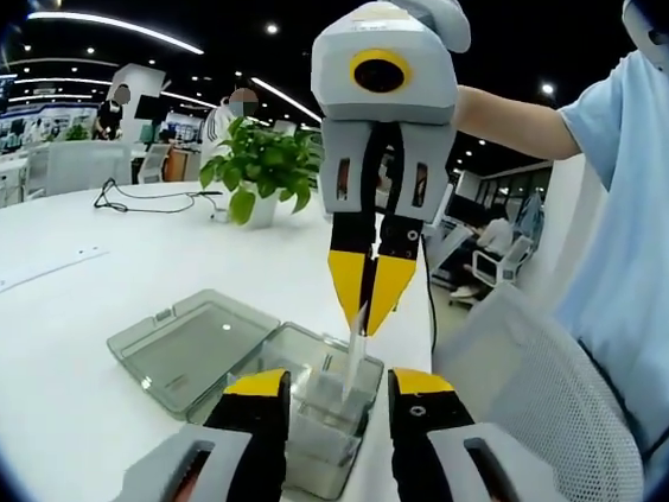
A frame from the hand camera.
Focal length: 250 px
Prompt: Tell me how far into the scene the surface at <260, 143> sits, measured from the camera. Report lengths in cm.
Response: 61.6 centimeters.

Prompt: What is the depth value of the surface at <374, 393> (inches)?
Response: 7.5 inches.

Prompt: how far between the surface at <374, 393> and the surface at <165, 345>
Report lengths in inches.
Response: 7.9 inches.

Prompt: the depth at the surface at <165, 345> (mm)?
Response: 188 millimeters.

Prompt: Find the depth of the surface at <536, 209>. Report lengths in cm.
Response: 208.8 centimeters.

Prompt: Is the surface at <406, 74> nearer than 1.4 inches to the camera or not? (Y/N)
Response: N.

